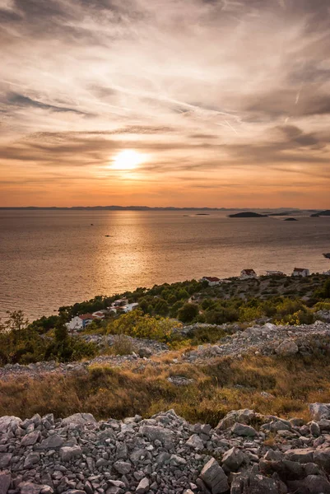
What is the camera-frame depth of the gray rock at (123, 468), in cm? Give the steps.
Edge pixels: (113, 467), (131, 467)
True span parallel to the image plane ≈ 35.0 cm
Span in the image = 131 − 113 = 18 px
Focal length ≈ 320 px
Depth = focal length × true span ÷ span in the image = 320 × 35.0 ÷ 18 = 622.2 cm
